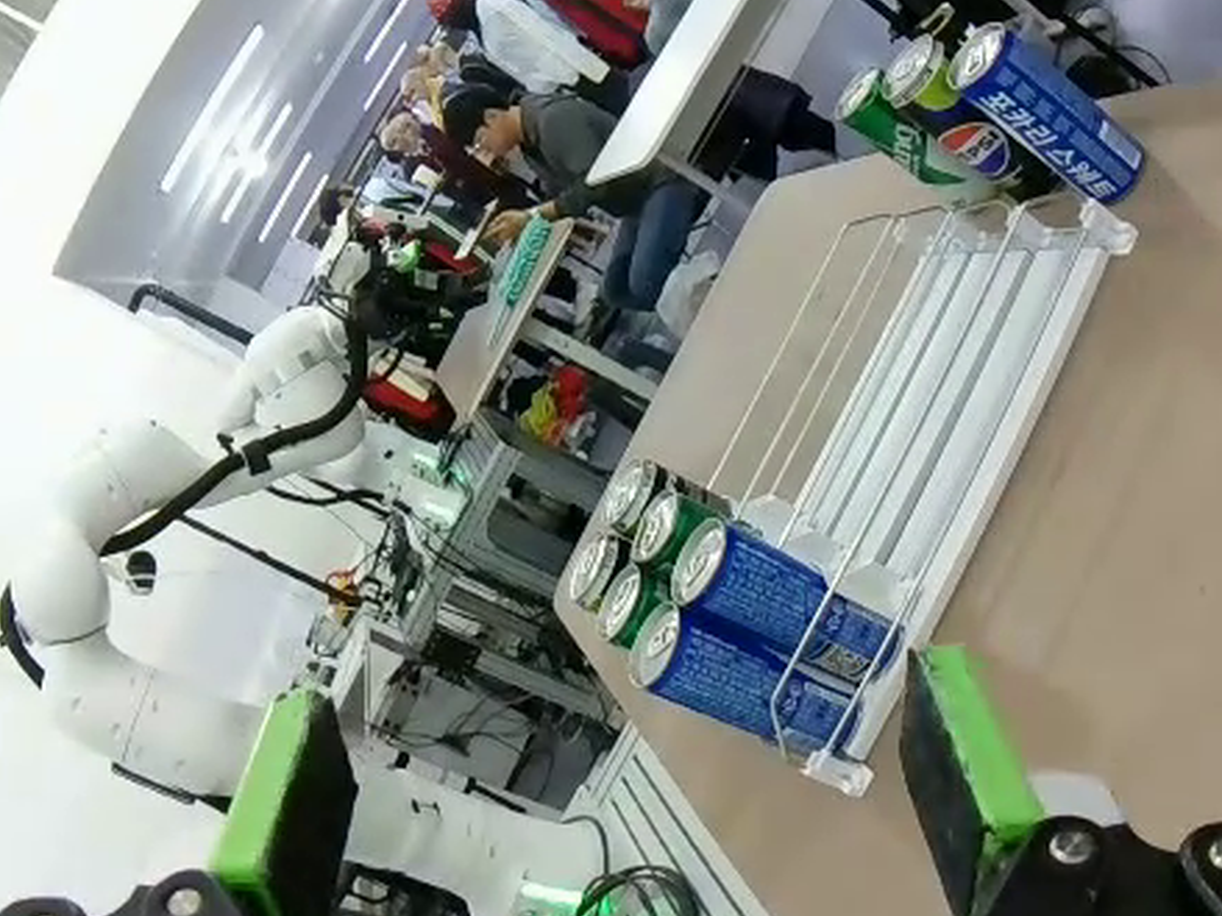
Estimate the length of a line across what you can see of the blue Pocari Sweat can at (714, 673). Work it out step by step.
Real span ≈ 13.5 cm
Endpoints: (639, 640), (850, 734)
Span in the image = √((850 − 639)² + (734 − 640)²) = 231 px
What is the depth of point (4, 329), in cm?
354.4
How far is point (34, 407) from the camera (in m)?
3.603
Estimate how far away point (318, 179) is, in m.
4.942
